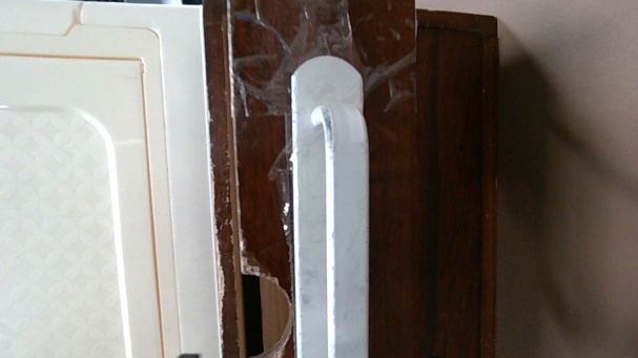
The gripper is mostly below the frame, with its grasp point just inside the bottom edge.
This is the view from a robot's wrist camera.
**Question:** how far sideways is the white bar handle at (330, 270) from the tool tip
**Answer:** Right 0.9 centimetres.

